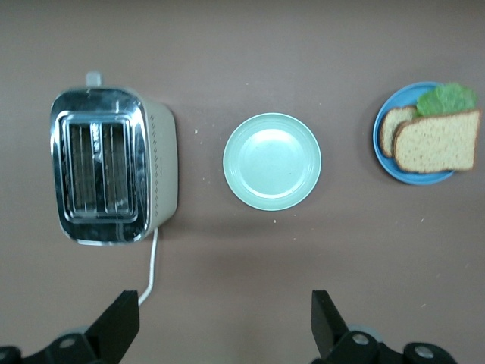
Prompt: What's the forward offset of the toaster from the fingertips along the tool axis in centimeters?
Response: 33.5 cm along the approach axis.

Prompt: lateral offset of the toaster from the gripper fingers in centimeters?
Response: Around 21.0 cm left.

